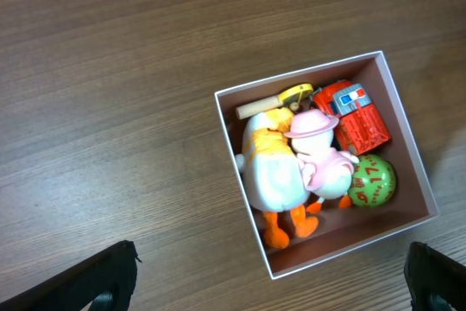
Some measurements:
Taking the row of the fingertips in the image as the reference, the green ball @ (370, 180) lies above it.
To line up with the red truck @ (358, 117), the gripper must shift right.
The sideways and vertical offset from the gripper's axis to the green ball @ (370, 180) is 11 cm right and 9 cm down.
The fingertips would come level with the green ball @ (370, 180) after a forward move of 20 cm.
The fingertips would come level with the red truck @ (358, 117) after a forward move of 23 cm.
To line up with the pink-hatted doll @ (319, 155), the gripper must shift right.
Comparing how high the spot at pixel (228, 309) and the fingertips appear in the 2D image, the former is lower.
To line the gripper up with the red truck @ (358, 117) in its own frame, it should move 10 cm right and 3 cm down.
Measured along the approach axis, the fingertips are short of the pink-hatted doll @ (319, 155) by 21 cm.
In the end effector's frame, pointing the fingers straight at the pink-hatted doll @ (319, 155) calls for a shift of 5 cm right and 7 cm down.
